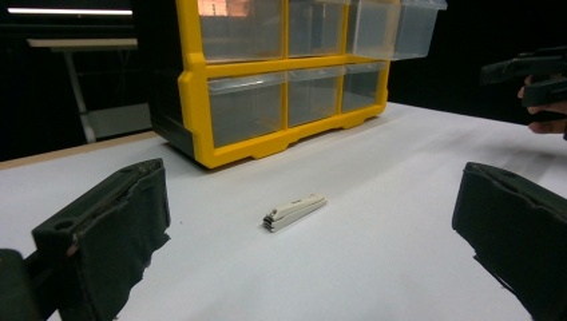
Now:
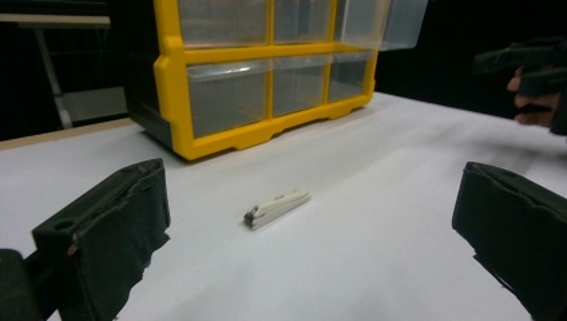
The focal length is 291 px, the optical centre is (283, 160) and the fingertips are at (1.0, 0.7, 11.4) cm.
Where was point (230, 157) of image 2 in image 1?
[249, 165]
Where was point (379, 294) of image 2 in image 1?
[389, 298]
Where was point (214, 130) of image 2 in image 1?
[233, 140]
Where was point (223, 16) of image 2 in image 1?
[241, 34]
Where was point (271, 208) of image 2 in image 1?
[289, 211]
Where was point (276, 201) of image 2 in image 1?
[293, 205]
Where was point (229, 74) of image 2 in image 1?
[247, 86]
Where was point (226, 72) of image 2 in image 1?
[244, 85]
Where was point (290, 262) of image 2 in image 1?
[308, 262]
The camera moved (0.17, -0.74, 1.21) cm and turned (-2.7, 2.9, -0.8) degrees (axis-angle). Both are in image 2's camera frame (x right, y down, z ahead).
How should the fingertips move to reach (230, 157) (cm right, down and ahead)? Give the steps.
In image 1: (249, 165)
Lens distortion: small
With the camera's turn undone = (249, 165) rotated by (2.7, -2.9, 0.8) degrees = (234, 151)
Parallax in y = 151 - 157 = -6 px, too small to triangulate
Depth: about 35.1 cm
Right of the camera = (x - centre x) * depth / focal length = (230 - 283) * 35.1 / 291 = -6.4 cm
Down from the camera = (y - centre y) * depth / focal length = (157 - 160) * 35.1 / 291 = -0.4 cm
From the fingertips = (right, down, depth) - fingertips = (-6.4, -0.4, 35.1) - (1.0, 0.7, 11.4) = (-7.4, -1.1, 23.7) cm
Between the fingers? no
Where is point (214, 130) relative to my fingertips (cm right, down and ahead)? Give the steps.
In image 1: (233, 140)
Lens distortion: small
With the camera's turn undone = (233, 140) rotated by (2.7, -2.9, 0.8) degrees = (218, 125)
Parallax in y = 125 - 130 = -5 px, too small to triangulate
Depth: about 34.7 cm
Right of the camera = (x - centre x) * depth / focal length = (214 - 283) * 34.7 / 291 = -8.2 cm
Down from the camera = (y - centre y) * depth / focal length = (130 - 160) * 34.7 / 291 = -3.6 cm
From the fingertips = (right, down, depth) - fingertips = (-8.2, -3.6, 34.7) - (1.0, 0.7, 11.4) = (-9.2, -4.3, 23.3) cm
Between the fingers? no
